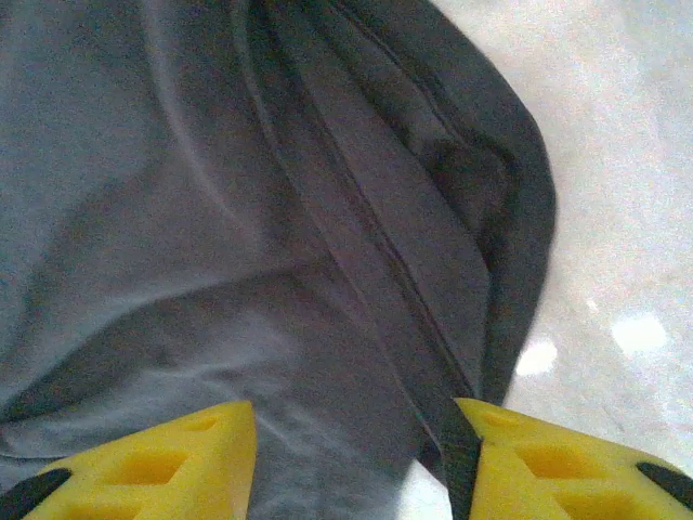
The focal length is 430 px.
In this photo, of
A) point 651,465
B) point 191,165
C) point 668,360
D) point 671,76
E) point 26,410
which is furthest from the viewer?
point 26,410

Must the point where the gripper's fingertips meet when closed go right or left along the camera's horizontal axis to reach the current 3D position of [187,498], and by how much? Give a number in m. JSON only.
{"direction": "left", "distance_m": 0.022}

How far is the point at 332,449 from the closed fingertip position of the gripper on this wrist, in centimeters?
12.7

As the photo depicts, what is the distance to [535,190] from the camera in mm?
153

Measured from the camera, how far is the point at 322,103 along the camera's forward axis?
0.160m

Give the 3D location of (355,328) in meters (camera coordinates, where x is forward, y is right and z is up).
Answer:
(0.191, 0.006, -0.030)

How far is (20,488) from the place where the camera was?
5.9 cm

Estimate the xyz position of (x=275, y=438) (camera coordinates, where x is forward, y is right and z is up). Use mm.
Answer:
(214, -33, -89)

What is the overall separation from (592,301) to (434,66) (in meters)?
0.104

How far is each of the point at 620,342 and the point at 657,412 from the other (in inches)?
1.21

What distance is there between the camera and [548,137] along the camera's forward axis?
14.8cm

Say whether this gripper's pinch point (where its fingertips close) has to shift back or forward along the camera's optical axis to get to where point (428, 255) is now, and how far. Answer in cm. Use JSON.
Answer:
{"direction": "forward", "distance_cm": 6.8}

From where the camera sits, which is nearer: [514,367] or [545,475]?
[545,475]

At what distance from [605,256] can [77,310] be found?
24.7 centimetres

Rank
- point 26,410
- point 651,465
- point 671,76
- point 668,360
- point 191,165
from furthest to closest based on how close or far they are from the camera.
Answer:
1. point 26,410
2. point 191,165
3. point 668,360
4. point 671,76
5. point 651,465

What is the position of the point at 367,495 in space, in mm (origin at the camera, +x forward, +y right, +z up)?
(209, 13, -116)

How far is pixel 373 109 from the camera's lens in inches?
6.32

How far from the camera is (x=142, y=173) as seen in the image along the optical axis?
0.197 m

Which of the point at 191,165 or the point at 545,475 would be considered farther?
the point at 191,165

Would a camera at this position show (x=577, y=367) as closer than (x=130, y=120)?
Yes

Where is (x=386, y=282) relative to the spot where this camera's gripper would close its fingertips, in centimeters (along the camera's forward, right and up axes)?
(7.5, 1.6, 2.7)

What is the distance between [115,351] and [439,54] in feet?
0.690

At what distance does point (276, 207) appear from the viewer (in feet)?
0.601

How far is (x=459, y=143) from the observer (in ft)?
0.512

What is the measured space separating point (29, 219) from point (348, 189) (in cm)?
17.1

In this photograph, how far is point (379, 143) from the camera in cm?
15.9

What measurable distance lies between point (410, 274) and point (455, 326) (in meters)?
0.027
